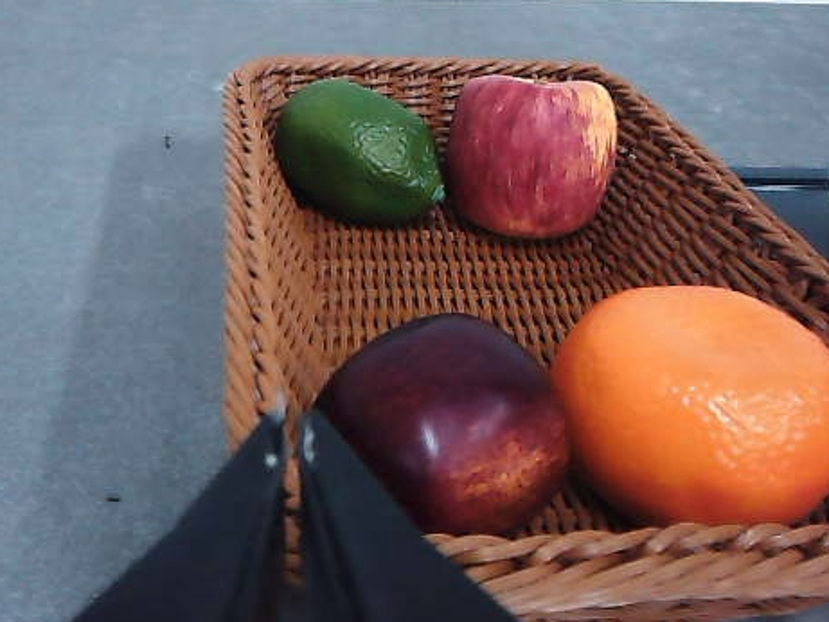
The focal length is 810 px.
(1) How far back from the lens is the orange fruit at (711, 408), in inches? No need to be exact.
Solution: 8 in
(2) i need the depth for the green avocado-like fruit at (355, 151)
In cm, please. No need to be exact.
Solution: 35 cm
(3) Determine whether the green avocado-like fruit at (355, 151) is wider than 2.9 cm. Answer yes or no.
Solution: yes
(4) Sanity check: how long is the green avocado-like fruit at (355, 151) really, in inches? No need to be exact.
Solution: 3 in
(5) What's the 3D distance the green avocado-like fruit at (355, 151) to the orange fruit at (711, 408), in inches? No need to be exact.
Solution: 7 in
